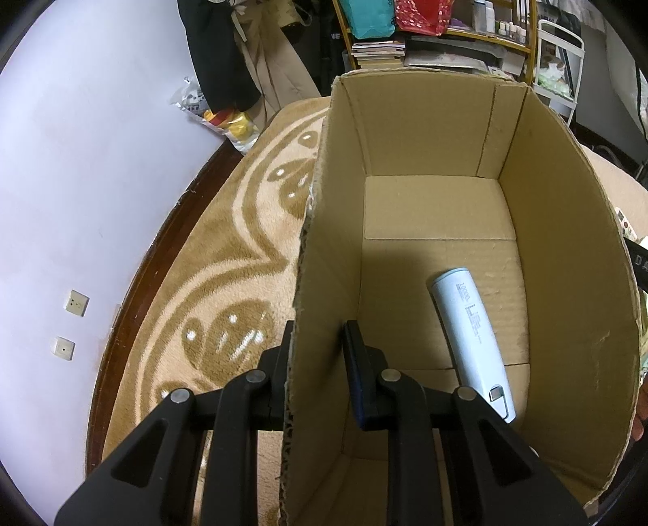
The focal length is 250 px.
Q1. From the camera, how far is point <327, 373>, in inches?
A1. ~3.9 inches

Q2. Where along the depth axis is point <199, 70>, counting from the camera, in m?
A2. ~0.587 meters

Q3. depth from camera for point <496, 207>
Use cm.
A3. ~17.3 centimeters

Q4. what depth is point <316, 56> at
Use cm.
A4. ~73.5 centimeters

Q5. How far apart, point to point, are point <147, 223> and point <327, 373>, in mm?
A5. ~1032 millimeters

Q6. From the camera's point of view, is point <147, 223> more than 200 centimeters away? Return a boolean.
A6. False

